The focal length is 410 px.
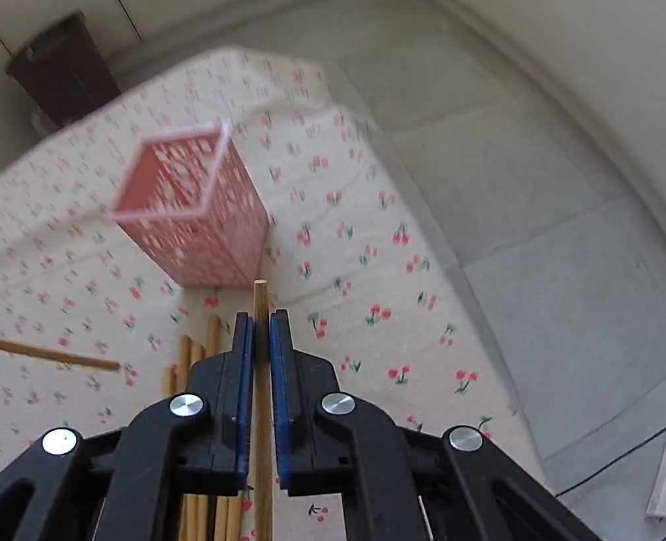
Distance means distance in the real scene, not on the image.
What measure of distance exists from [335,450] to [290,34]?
1.14 m

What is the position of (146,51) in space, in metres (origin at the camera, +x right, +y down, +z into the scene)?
(-0.553, -0.669, 1.018)

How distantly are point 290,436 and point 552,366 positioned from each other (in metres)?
0.52

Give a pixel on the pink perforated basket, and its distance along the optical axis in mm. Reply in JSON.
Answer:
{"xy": [197, 213], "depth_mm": 217}

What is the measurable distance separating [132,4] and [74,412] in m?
1.12

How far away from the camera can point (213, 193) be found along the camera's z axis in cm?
23.2

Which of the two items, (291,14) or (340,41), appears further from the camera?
(291,14)

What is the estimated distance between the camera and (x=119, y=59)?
1.01m

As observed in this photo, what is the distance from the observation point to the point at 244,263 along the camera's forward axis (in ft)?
0.94

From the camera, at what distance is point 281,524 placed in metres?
0.22

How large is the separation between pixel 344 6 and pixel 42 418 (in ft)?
3.96

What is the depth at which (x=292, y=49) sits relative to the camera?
3.068 ft

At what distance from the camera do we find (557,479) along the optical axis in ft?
1.34

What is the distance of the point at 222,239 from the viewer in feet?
0.82

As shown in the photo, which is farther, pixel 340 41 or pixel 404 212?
pixel 340 41

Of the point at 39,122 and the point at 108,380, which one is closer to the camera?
the point at 108,380

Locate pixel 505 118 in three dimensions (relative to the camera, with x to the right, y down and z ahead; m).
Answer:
(0.341, -0.276, 0.696)

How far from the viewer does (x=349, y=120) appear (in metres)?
0.39
